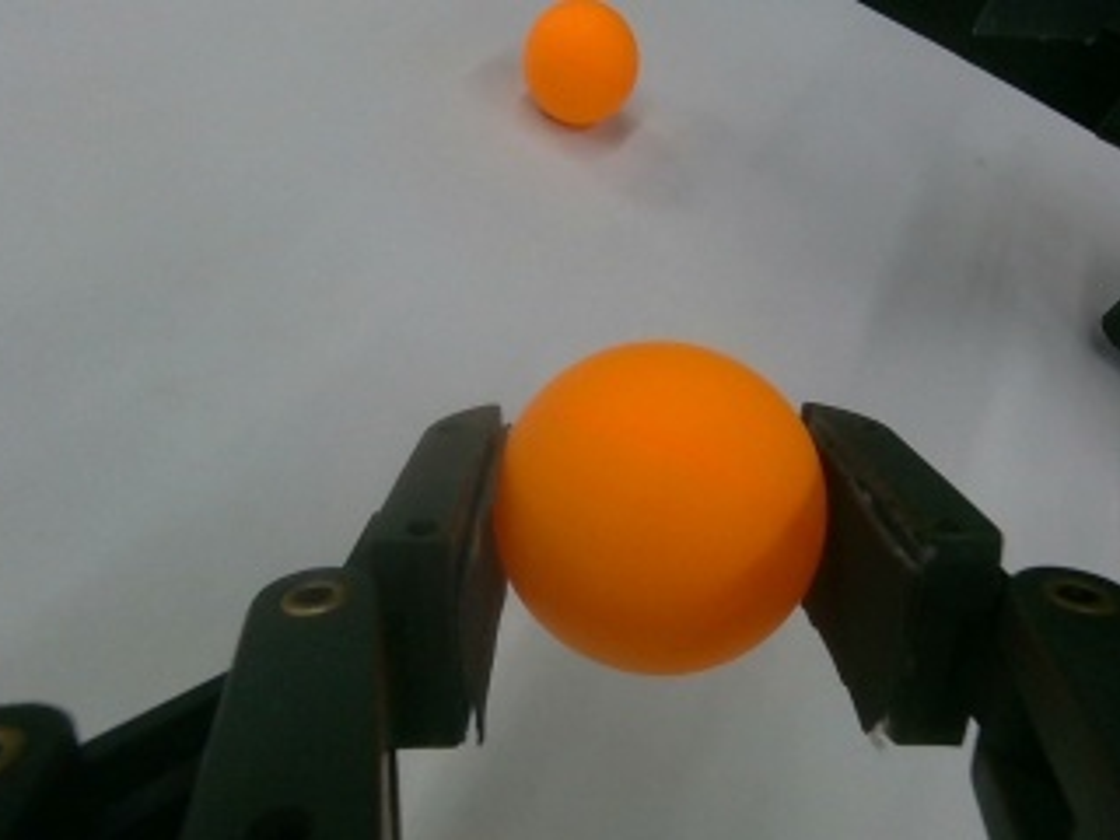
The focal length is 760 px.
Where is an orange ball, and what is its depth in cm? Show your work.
Pixel: (663, 477)
Endpoints: (495, 509), (824, 509)
Apparent size = 824 - 495 = 329 px
Actual size ≈ 3.4 cm
Distance = focal length * actual size / apparent size = 760 * 3.4 / 329 = 7.9 cm
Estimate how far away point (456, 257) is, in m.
0.225
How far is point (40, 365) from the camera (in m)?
0.174
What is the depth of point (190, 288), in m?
0.196
